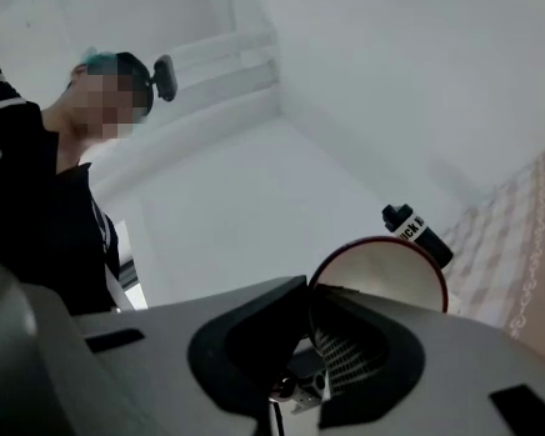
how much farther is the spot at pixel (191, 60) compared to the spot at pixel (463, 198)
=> 243 mm
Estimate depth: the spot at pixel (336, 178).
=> 837 mm
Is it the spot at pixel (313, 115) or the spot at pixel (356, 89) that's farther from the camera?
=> the spot at pixel (313, 115)
